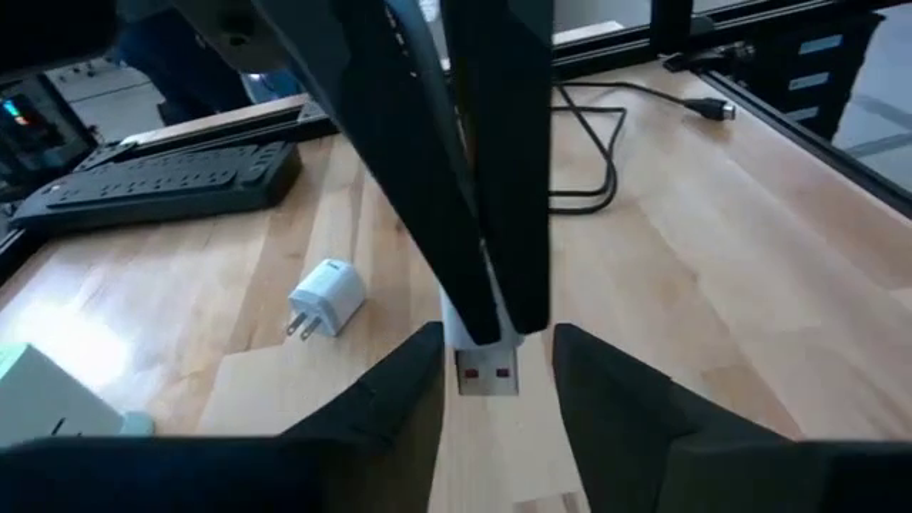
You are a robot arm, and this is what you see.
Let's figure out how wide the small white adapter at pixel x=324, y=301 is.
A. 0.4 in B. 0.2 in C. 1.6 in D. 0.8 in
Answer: C. 1.6 in
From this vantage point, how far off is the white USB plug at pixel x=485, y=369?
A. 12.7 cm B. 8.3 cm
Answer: B. 8.3 cm
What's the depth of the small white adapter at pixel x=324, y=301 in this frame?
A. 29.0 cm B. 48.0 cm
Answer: A. 29.0 cm
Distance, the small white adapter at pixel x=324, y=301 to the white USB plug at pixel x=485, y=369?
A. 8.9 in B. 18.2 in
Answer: A. 8.9 in
